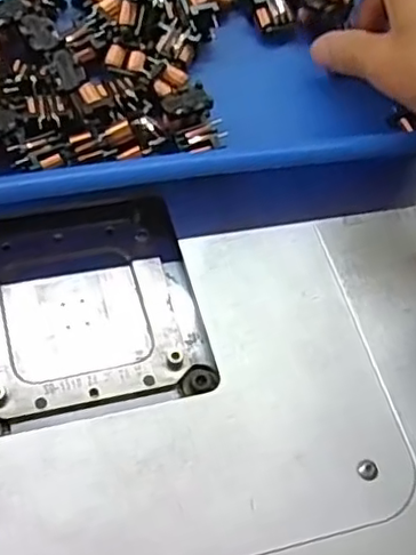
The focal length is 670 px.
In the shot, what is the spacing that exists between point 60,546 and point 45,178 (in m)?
0.147

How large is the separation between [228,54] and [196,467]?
8.45 inches

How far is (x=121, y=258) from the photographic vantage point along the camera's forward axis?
28.9cm

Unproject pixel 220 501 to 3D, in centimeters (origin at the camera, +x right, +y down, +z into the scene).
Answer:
(0.4, 7.9, 23.0)

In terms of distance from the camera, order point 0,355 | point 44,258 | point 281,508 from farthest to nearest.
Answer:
point 44,258 > point 0,355 > point 281,508

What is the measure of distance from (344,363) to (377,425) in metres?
0.028

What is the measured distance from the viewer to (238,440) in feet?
0.794

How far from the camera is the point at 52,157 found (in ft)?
0.944

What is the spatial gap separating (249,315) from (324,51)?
14.0 cm

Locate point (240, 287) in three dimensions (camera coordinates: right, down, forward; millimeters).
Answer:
(14, 5, 281)

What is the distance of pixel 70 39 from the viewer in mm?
319

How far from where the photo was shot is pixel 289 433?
24.7 cm

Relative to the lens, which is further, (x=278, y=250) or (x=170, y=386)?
(x=278, y=250)

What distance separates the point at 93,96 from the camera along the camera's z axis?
0.298 m

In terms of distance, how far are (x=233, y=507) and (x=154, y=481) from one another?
0.029 m

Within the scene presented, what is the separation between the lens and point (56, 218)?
297mm

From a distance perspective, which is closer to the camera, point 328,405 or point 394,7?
point 328,405

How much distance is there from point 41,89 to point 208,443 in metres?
0.172

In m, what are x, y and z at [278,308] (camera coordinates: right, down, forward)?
(0.029, 0.013, 0.278)

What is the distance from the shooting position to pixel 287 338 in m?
0.270

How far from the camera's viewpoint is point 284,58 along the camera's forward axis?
1.147 ft

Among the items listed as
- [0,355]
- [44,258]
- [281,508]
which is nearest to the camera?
[281,508]

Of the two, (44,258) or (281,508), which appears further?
(44,258)
